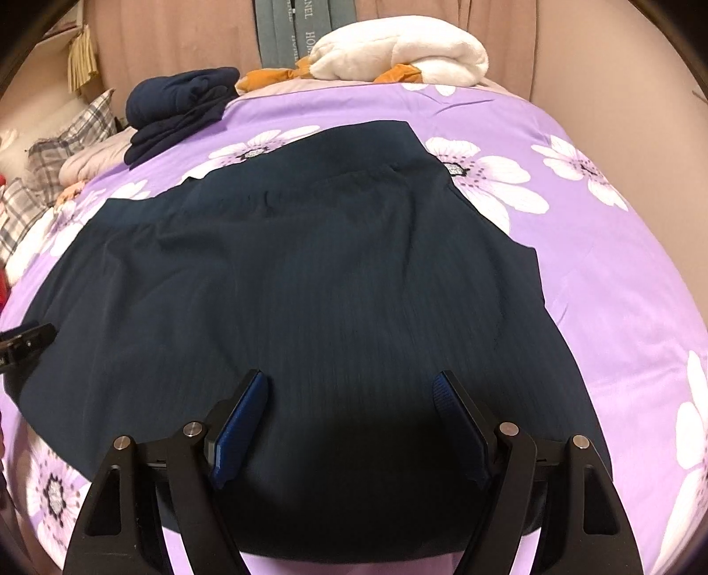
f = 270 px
Tell me how far into the scene the point at (300, 189) sits, measured from the camera. Tell me briefly.
I'd estimate 21.8 centimeters.

please estimate depth for the point at (313, 258)
Tell me briefly.
Somewhere near 16.8 centimeters.

What's the distance from my viewpoint to the point at (429, 185)? Tell me briefly.
Its depth is about 19.5 centimeters.

In this picture, how far from the camera is the point at (386, 371)? Tell me briefly.
It's about 12.3 centimeters away.

Estimate, in the real 3D scene, the distance from the point at (429, 185) to the point at (313, 258). Tell me briefly.
Straight line: 11.0 centimeters.

What's the length of the vector from the point at (300, 189) to the point at (295, 237)? Tell me briefly.
Roughly 6.4 centimeters in a straight line.

How far away does the point at (572, 243) sit from the point where this was shot? Tell me briefly.
I'd say 19.9 centimeters.

Estimate the camera's range to the point at (295, 237). Tell me briefly.
That's 18.2 centimeters.

